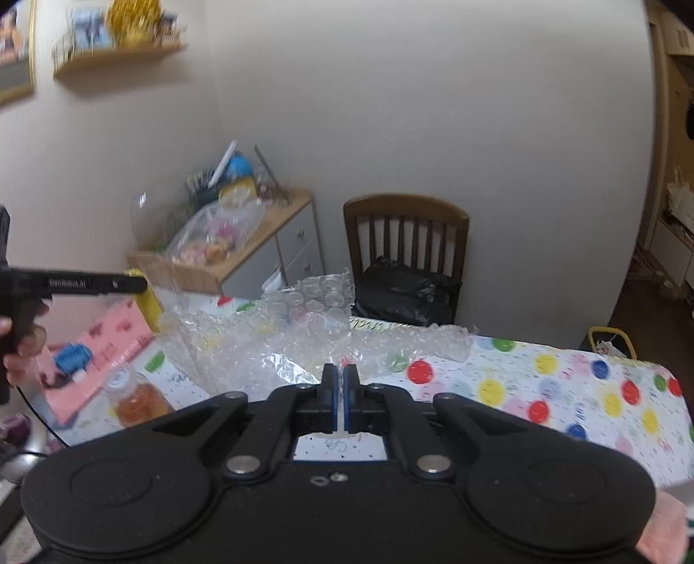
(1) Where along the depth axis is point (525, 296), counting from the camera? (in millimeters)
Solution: About 1128 millimeters.
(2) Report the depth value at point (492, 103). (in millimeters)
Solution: I'd say 797 millimeters.
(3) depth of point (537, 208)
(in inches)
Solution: Estimated at 36.7 inches.
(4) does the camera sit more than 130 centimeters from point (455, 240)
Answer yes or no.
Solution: no
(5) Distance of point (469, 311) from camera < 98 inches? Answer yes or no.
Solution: yes
